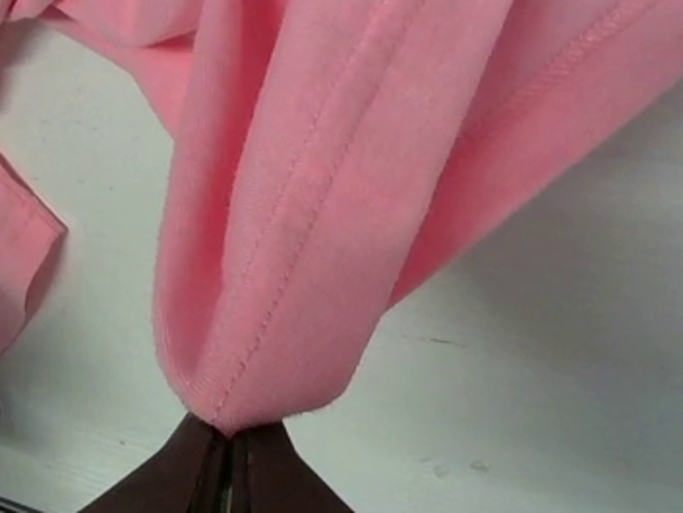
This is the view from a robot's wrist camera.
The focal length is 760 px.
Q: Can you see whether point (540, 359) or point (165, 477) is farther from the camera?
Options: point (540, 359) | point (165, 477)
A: point (540, 359)
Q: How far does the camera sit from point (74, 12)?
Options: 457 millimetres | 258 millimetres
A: 258 millimetres
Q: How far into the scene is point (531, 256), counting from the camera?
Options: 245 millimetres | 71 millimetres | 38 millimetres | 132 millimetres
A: 245 millimetres
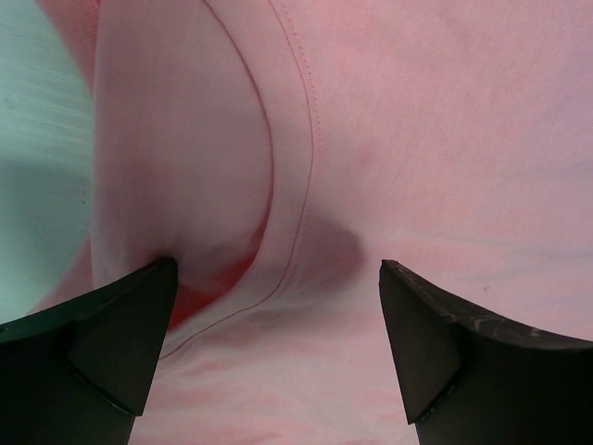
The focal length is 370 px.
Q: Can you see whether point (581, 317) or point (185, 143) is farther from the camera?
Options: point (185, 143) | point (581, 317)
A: point (581, 317)
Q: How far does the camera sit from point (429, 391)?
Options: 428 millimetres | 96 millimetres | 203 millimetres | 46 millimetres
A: 96 millimetres
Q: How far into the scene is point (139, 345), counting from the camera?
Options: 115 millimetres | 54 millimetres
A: 115 millimetres
